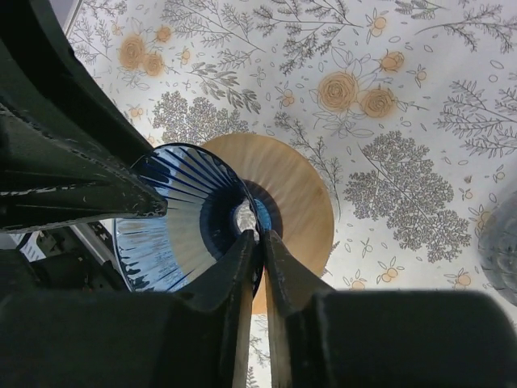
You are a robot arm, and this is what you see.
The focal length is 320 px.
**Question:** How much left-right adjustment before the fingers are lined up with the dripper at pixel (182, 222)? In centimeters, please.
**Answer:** 4.8 cm to the left

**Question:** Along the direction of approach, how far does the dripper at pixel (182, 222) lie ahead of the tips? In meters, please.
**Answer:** 0.037 m

